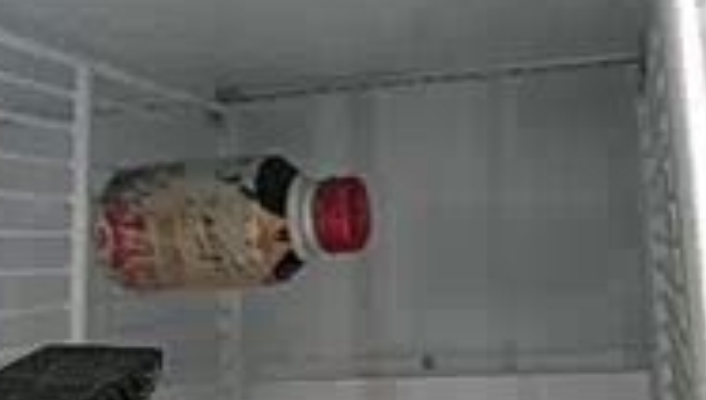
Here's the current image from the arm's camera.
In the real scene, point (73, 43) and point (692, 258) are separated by 33 centimeters, point to point.
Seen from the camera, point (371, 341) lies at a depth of 56 centimeters.
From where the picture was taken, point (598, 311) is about 51 centimeters away.
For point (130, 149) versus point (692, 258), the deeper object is point (130, 149).
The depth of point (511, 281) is 53 centimeters.
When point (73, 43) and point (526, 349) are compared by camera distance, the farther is point (526, 349).
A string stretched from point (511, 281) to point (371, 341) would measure 10 centimeters.
